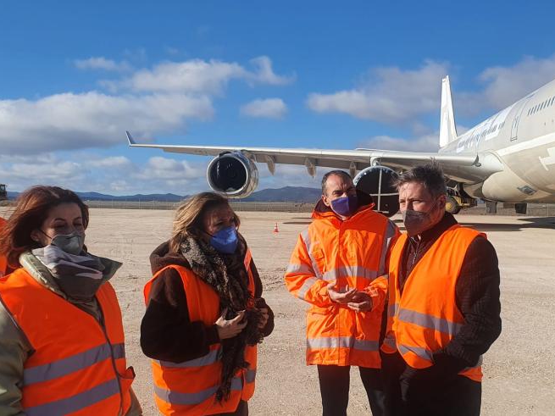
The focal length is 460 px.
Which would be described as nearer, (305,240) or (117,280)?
(305,240)

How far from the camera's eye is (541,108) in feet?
37.2

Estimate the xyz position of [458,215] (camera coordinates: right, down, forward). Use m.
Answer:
(10.44, 0.44, 25.86)

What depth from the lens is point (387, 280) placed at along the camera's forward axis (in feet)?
7.59

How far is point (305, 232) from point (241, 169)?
33.7ft

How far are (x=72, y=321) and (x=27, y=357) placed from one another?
0.16 m

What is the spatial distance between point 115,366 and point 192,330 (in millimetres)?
300

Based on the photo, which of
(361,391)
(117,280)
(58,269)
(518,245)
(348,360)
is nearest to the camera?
(58,269)

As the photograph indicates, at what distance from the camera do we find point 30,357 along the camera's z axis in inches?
62.4

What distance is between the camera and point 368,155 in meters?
13.4

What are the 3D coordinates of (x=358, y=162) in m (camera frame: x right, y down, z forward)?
(2.60, -1.46, 14.58)

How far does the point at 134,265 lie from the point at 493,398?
6.25 metres

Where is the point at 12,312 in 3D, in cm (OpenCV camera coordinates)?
(-83, 33, 155)

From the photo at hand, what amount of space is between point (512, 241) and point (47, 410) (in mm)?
11594

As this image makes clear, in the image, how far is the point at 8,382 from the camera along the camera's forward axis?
1.52 meters

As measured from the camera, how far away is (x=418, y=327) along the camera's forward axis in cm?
185

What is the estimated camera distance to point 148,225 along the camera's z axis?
16671 mm

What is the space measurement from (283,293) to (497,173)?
9.82 metres

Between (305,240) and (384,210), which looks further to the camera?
(384,210)

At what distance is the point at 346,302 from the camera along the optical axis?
224 cm

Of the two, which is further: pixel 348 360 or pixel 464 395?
pixel 348 360

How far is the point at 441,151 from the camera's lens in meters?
25.6

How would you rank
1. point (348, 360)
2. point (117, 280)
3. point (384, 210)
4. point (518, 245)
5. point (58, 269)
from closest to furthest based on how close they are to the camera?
point (58, 269) → point (348, 360) → point (384, 210) → point (117, 280) → point (518, 245)
